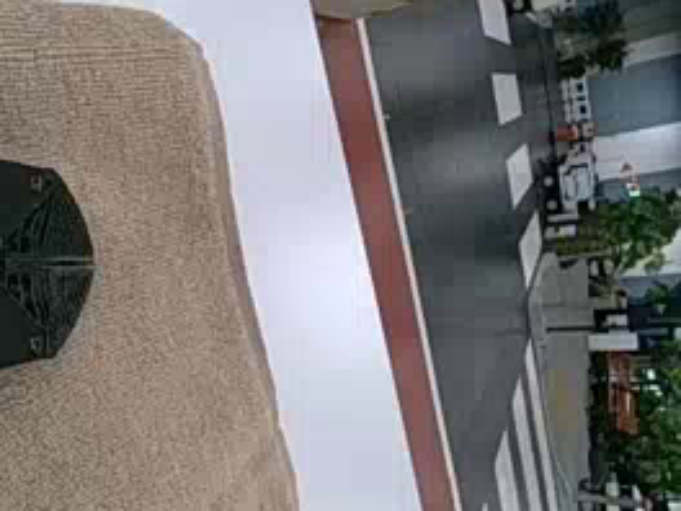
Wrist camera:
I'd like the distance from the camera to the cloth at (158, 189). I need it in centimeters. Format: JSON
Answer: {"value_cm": 25.7}
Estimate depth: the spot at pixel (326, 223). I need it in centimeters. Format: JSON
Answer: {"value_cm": 40.6}
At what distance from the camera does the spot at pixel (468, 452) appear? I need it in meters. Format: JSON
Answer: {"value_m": 3.790}
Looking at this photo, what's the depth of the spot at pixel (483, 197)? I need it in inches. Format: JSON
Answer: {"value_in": 202.5}
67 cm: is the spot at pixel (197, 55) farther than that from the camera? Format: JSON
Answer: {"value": false}
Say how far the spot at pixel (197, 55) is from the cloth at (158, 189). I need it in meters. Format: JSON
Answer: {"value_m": 0.079}
